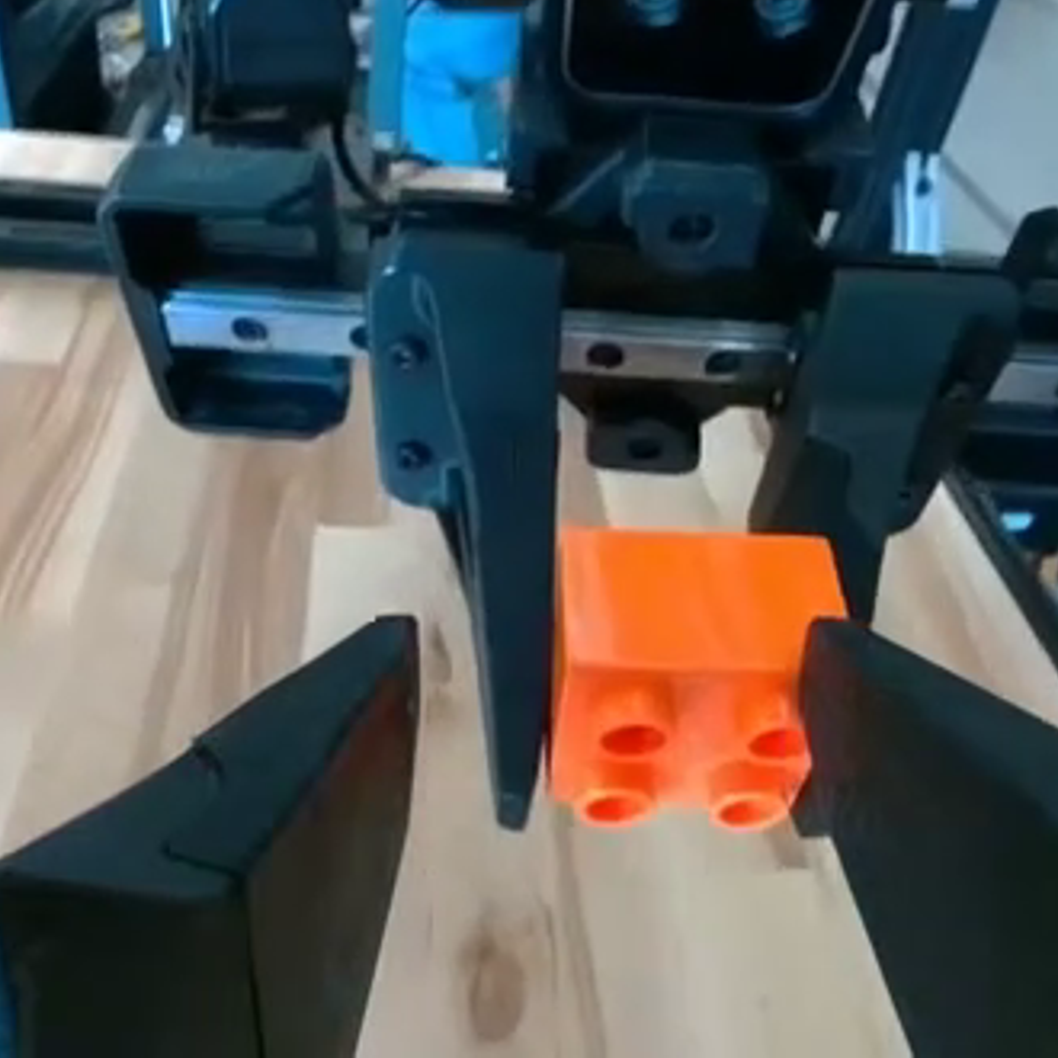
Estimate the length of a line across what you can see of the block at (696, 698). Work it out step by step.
Physical size ≈ 3.5 cm
Edges: (692, 810), (704, 535)
Size in the image = √((704 − 692)² + (810 − 535)²) = 275 px
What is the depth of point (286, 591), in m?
0.423
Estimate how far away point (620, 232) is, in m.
0.160
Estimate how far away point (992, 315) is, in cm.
16.3
